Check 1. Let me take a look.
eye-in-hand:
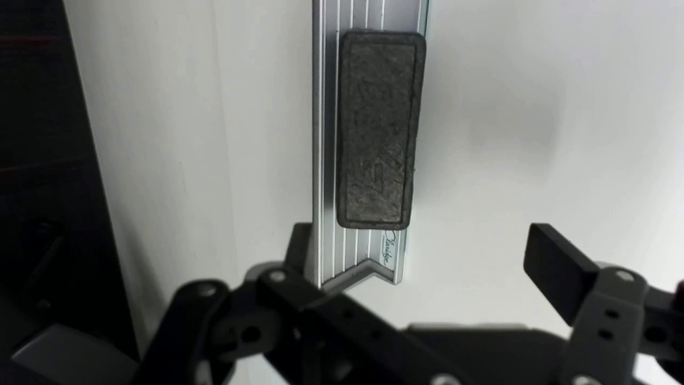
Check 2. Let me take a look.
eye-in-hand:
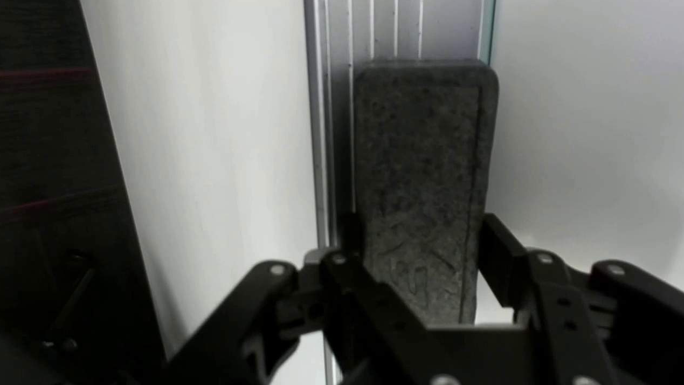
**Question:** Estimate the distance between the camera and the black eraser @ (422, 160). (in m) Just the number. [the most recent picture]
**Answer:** 0.15

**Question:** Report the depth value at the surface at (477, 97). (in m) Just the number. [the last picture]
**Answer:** 0.14

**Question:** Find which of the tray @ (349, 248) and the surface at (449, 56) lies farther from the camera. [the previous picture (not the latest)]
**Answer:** tray @ (349, 248)

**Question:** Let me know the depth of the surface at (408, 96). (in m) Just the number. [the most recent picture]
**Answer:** 0.14

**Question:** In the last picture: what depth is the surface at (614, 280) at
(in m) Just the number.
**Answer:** 0.11

